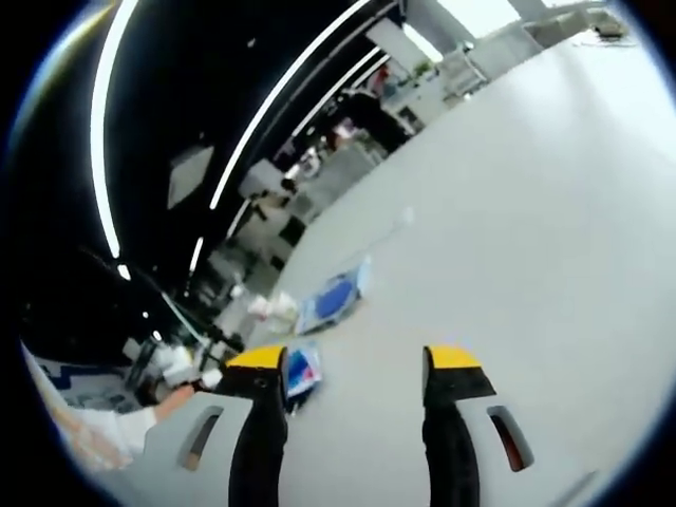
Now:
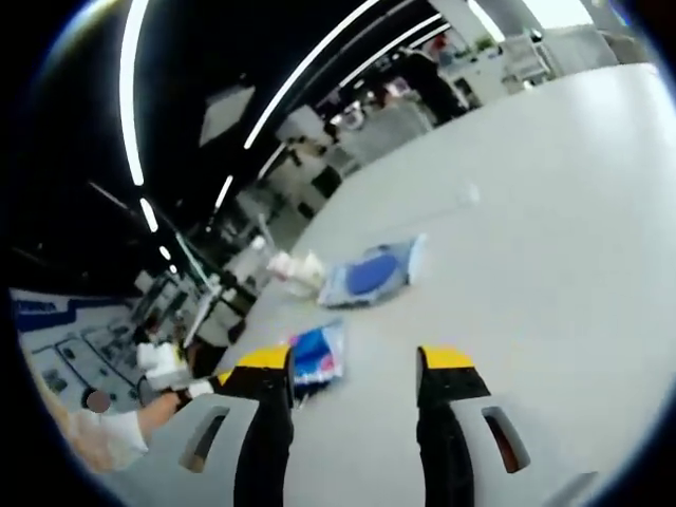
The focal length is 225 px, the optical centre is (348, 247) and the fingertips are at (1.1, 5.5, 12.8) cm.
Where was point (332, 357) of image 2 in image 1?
[311, 370]
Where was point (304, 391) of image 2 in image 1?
[294, 400]
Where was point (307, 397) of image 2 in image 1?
[297, 406]
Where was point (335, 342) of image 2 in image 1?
[312, 355]
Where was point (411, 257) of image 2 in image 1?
[359, 277]
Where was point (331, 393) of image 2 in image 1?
[315, 401]
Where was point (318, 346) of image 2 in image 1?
[298, 363]
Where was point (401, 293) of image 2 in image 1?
[356, 308]
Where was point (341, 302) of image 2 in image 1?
[313, 326]
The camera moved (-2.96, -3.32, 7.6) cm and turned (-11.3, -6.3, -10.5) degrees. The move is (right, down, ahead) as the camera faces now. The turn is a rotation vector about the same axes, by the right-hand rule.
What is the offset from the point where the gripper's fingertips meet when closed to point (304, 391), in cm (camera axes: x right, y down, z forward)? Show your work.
In image 1: (294, 400)
Lens distortion: too large to triangulate
Depth ≈ 27.4 cm
Right of the camera ≈ -6.4 cm
Down from the camera ≈ 20.9 cm
From the fingertips = (right, down, depth) − fingertips = (-6.4, 20.9, 27.4) − (1.1, 5.5, 12.8) = (-7.5, 15.4, 14.6) cm
If I closed now, would that point be between the fingertips? no
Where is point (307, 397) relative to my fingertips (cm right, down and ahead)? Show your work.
In image 1: (297, 406)
Lens distortion: too large to triangulate
Depth ≈ 27.4 cm
Right of the camera ≈ -6.1 cm
Down from the camera ≈ 22.2 cm
From the fingertips = (right, down, depth) − fingertips = (-6.1, 22.2, 27.4) − (1.1, 5.5, 12.8) = (-7.2, 16.7, 14.6) cm
If I closed now, would that point be between the fingertips? no
